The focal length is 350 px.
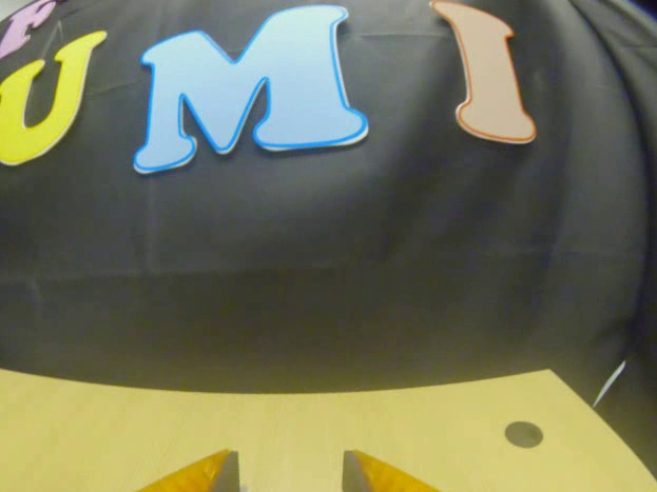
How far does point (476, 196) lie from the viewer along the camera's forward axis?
1.489 ft

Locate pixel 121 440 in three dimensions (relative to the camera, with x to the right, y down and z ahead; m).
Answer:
(-0.244, 0.252, 0.281)

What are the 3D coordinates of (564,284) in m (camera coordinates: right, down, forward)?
(0.405, 0.053, 0.475)

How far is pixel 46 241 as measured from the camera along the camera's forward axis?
446 mm

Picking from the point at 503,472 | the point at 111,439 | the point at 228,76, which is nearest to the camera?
the point at 503,472

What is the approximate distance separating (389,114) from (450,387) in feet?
1.47

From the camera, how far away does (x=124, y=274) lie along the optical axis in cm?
45.3

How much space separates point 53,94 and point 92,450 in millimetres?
672

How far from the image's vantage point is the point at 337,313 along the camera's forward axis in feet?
1.52

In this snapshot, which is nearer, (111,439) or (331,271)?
(111,439)

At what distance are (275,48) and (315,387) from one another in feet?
1.92

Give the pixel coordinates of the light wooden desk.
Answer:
[63, 453]

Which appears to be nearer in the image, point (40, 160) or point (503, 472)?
point (503, 472)

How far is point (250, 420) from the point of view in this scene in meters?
0.36

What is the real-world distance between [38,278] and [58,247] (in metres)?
0.09

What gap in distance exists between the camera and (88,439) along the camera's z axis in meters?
0.27

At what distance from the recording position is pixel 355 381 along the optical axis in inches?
18.43

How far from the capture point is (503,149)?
445mm
